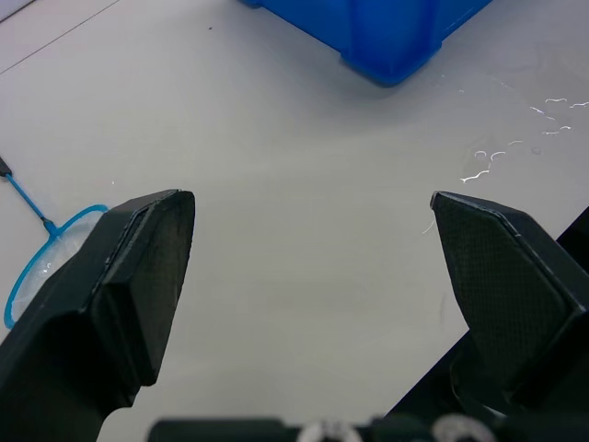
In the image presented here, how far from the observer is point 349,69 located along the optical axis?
0.24 m

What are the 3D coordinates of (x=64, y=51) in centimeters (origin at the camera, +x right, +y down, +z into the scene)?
(-22.3, -16.1, 34.5)

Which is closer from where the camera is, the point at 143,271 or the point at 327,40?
the point at 143,271

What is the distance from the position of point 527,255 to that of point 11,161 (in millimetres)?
328

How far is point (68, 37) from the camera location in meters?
0.36

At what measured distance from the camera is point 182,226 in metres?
0.09

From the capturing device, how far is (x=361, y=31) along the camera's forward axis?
205 mm

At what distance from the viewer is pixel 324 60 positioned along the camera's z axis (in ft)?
0.81

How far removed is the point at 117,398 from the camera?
0.210 feet

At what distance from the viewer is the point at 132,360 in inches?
2.49

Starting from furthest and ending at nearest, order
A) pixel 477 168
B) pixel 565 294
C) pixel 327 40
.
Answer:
pixel 327 40 > pixel 477 168 > pixel 565 294

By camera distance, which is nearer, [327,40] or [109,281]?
[109,281]

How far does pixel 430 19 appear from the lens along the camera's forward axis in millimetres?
192

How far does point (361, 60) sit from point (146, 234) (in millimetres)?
196

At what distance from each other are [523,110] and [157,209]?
207mm

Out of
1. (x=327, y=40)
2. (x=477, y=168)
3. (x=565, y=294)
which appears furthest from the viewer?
(x=327, y=40)

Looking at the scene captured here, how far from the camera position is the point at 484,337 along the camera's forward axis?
0.249ft

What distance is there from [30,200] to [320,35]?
0.22 metres

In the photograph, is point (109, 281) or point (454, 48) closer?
point (109, 281)

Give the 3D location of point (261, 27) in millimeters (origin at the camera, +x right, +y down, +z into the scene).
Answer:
(-27, -148, 279)

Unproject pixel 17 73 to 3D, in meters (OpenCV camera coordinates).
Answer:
(-0.264, -0.138, 0.340)
